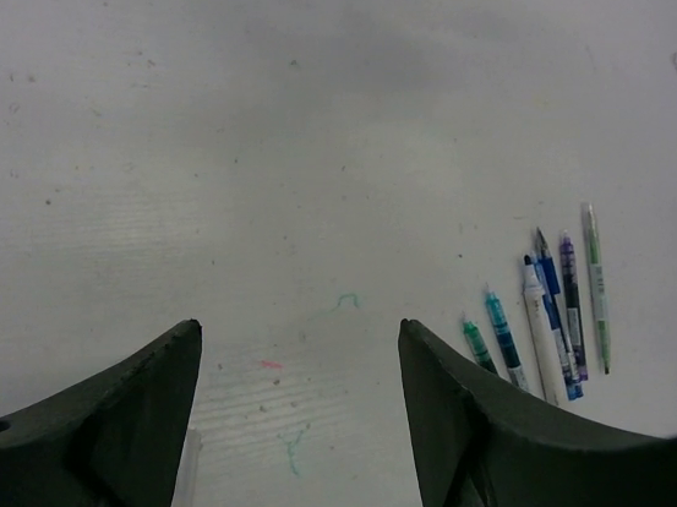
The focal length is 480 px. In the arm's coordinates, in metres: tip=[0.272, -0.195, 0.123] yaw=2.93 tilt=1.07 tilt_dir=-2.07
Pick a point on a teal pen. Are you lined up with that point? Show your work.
Teal pen: pixel (506, 343)
Going straight down, the gripper lands at: (214, 326)
Offset right in the picture: about 0.210 m
Offset up in the picture: about -0.012 m
Picture right, in the arm's axes = (cos(yaw), sin(yaw)) = (cos(2.93), sin(2.93)) = (-0.978, 0.210)
Picture up, in the arm's axes = (-sin(yaw), cos(yaw)) = (-0.210, -0.978)
Move = offset right * picture right + offset up * picture up = 0.210 * (-0.978, 0.210) + (-0.012) * (-0.210, -0.978) = (-0.203, 0.056) m
Target = tip + move = (0.272, -0.195) + (-0.203, 0.056) = (0.069, -0.139) m
Length of the move = sqrt((-0.203)^2 + 0.056^2) = 0.211 m
Lined up (within 0.02 m)? 0.211 >= 0.02, so no
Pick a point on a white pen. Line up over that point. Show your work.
White pen: pixel (552, 383)
Going straight down, the gripper lands at: (214, 326)
Offset right in the picture: about 0.257 m
Offset up in the picture: about -0.043 m
Picture right, in the arm's axes = (cos(yaw), sin(yaw)) = (cos(2.93), sin(2.93)) = (-0.978, 0.210)
Picture up, in the arm's axes = (-sin(yaw), cos(yaw)) = (-0.210, -0.978)
Move = offset right * picture right + offset up * picture up = 0.257 * (-0.978, 0.210) + (-0.043) * (-0.210, -0.978) = (-0.242, 0.096) m
Target = tip + move = (0.272, -0.195) + (-0.242, 0.096) = (0.030, -0.099) m
Length of the move = sqrt((-0.242)^2 + 0.096^2) = 0.260 m
Lined up before moving (within 0.02 m)? 0.260 >= 0.02, so no
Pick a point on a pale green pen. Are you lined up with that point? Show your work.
Pale green pen: pixel (590, 224)
Going straight down, the gripper lands at: (214, 326)
Offset right in the picture: about 0.323 m
Offset up in the picture: about 0.088 m
Picture right, in the arm's axes = (cos(yaw), sin(yaw)) = (cos(2.93), sin(2.93)) = (-0.978, 0.210)
Picture up, in the arm's axes = (-sin(yaw), cos(yaw)) = (-0.210, -0.978)
Move = offset right * picture right + offset up * picture up = 0.323 * (-0.978, 0.210) + 0.088 * (-0.210, -0.978) = (-0.334, -0.018) m
Target = tip + move = (0.272, -0.195) + (-0.334, -0.018) = (-0.062, -0.213) m
Length of the move = sqrt((-0.334)^2 + (-0.018)^2) = 0.334 m
Lined up (within 0.02 m)? 0.334 >= 0.02, so no
